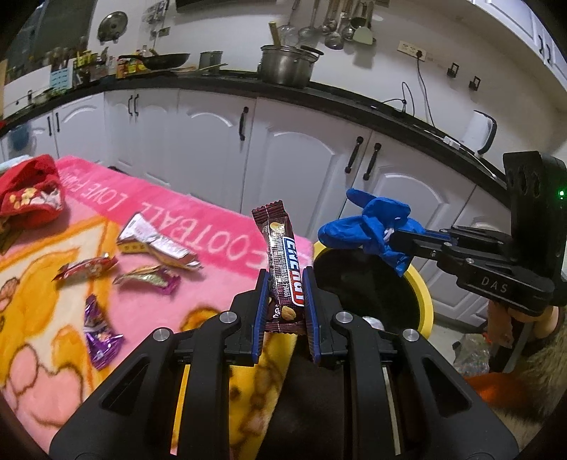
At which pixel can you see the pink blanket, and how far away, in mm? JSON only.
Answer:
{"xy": [198, 283], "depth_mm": 233}

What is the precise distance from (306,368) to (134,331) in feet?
0.716

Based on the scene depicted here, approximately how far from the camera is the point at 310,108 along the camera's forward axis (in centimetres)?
59.9

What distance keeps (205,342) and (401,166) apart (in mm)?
681

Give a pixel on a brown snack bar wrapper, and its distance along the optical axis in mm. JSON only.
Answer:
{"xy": [281, 261], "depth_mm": 115}

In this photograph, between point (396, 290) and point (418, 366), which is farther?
point (396, 290)

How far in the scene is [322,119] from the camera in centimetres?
60.8

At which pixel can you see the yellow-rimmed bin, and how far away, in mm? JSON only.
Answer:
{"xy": [423, 294], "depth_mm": 350}

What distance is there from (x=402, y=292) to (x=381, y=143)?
423mm

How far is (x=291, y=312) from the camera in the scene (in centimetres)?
10.4

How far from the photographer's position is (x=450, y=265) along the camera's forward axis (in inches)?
4.67

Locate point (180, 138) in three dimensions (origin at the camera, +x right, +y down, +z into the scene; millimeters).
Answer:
(-468, -395, 859)

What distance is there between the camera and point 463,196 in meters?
0.524

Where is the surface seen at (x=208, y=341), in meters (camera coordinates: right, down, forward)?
(-0.026, 0.041, 0.065)

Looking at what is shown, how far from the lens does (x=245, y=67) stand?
3.477 ft

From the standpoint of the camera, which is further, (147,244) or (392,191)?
(392,191)

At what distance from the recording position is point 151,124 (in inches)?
34.86

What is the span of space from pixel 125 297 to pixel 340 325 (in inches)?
9.26

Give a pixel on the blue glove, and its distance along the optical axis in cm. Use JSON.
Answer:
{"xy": [372, 226], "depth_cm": 15.6}

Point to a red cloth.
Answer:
(30, 190)

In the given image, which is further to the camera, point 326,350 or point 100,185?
point 100,185

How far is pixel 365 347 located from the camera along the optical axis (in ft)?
0.200
